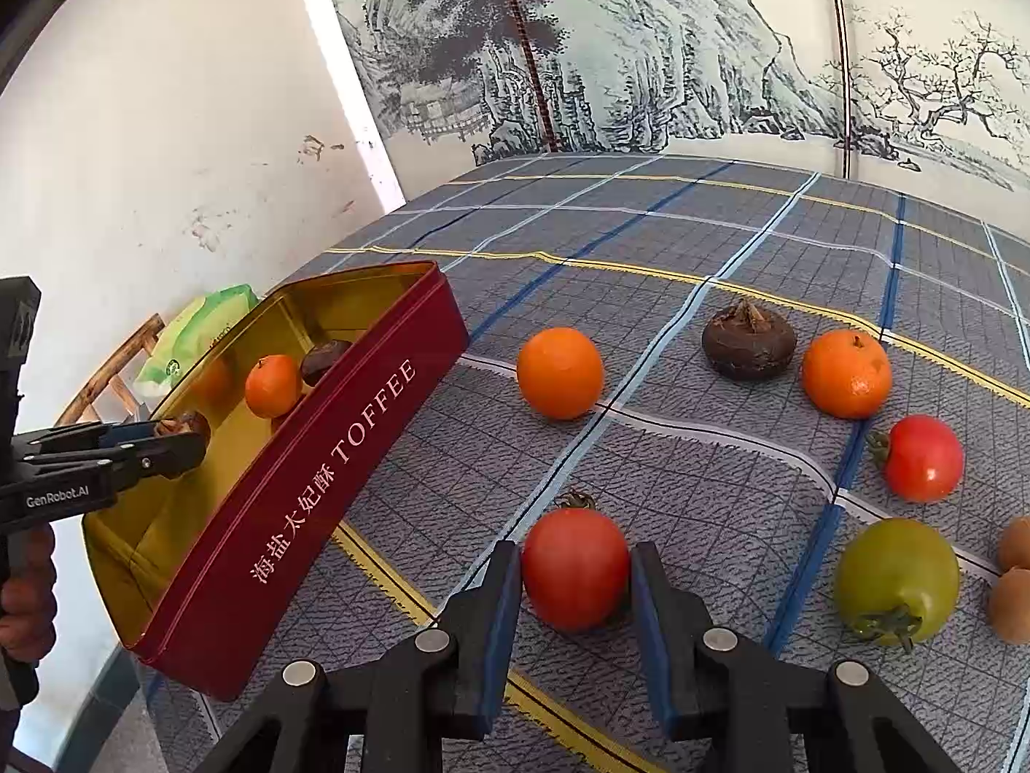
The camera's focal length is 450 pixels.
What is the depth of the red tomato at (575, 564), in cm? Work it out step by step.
Actual size ≈ 3.4 cm
Edge pixels: (575, 507), (575, 631)
Size in pixels = 631 - 507 = 124 px
Depth = focal length · actual size / size in pixels = 450 · 3.4 / 124 = 12.3 cm
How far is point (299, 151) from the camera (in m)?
0.755
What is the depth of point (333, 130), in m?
0.793
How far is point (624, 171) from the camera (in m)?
0.456
